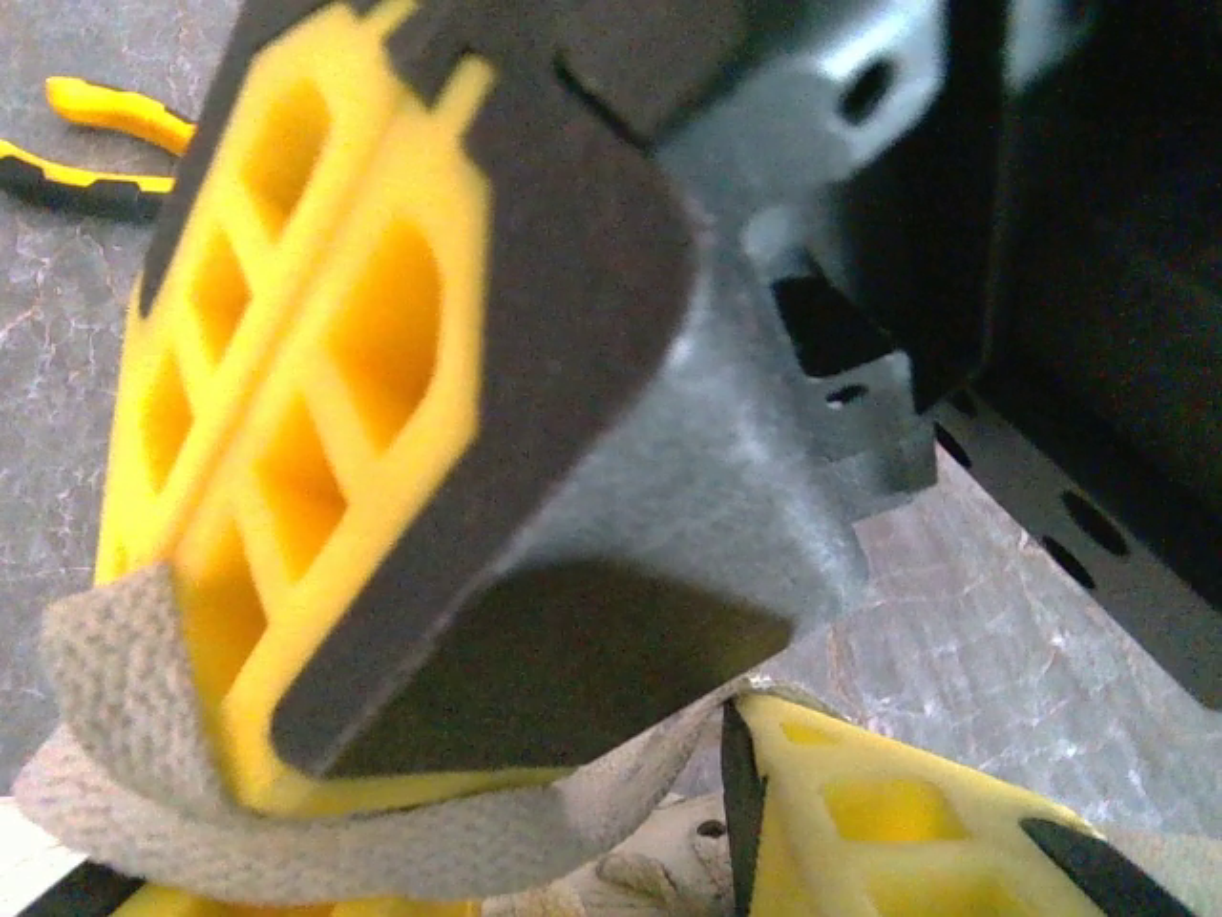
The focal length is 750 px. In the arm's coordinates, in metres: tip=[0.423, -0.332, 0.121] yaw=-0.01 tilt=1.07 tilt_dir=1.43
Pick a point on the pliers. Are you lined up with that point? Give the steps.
Pliers: at (44, 182)
Spot straight below the gripper: (611, 738)
Gap right in the picture ≈ -0.167 m
Gap up in the picture ≈ 0.186 m
Picture right, in the arm's axes = (cos(yaw), sin(yaw)) = (cos(-0.01), sin(-0.01)) = (1.000, -0.010)
Picture up, in the arm's axes = (-sin(yaw), cos(yaw)) = (0.010, 1.000)
Move = gap right × picture right + gap up × picture up = -0.167 × (1.000, -0.010) + 0.186 × (0.010, 1.000) = (-0.165, 0.188) m
New position = tip + move = (0.423, -0.332) + (-0.165, 0.188) = (0.258, -0.144) m
Distance to move = √((-0.165)² + 0.188²) = 0.250 m
Lined up (within 0.02 m)? 0.250 ≥ 0.02, so no
